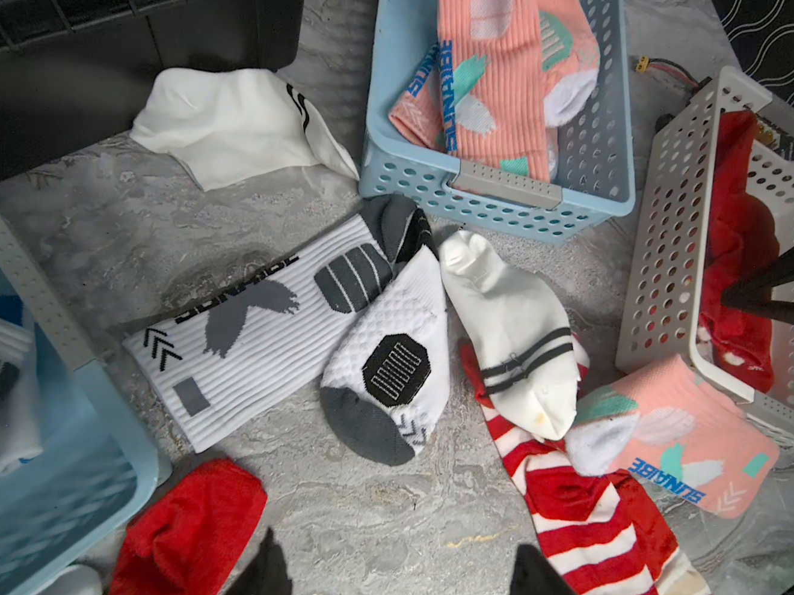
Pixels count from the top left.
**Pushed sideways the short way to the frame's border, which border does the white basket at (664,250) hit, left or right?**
Right

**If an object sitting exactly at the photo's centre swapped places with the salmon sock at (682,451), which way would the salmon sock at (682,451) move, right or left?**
Left

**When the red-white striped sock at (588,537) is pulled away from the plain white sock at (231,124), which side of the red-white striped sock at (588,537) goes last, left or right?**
Left

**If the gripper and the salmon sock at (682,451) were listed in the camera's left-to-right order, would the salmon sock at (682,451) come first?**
No

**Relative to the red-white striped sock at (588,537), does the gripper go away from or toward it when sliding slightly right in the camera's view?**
Toward

